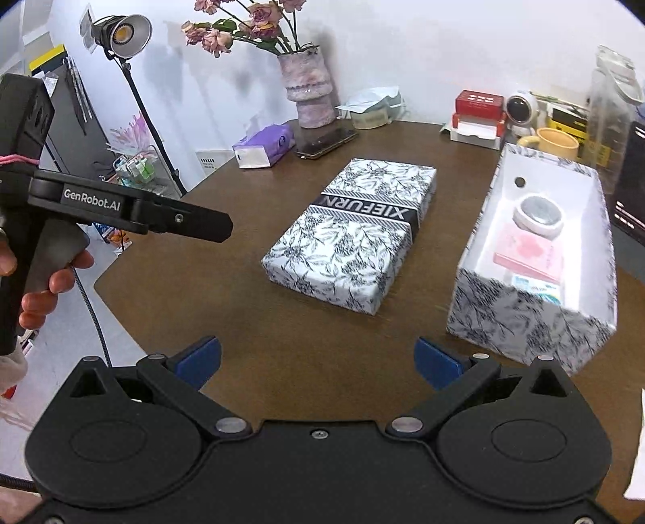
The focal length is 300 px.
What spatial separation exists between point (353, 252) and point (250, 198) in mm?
350

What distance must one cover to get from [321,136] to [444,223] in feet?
1.50

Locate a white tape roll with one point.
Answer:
(538, 215)

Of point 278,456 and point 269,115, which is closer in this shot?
point 278,456

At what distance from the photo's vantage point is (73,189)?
0.14m

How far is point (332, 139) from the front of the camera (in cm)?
73.0

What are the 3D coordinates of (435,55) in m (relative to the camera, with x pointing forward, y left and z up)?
(0.545, -0.271, 0.492)

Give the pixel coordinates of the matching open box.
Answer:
(536, 258)

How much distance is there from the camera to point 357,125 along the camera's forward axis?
0.77 metres

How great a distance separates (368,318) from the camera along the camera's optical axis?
368mm

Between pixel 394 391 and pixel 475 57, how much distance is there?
709 mm

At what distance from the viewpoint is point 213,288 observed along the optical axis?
1.507 ft

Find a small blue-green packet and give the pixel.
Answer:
(536, 288)

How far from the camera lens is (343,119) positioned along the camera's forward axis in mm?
815

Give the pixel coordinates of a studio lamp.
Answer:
(122, 32)

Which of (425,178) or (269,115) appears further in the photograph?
(269,115)

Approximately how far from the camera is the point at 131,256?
58.9 centimetres

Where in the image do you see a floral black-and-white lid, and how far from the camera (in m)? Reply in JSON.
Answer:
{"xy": [355, 238], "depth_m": 0.394}

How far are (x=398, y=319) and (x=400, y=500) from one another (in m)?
0.33

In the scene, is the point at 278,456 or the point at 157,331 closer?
the point at 278,456

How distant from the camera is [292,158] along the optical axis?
0.74 m

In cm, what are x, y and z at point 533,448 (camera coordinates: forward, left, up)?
(4.0, -4.2, -3.7)
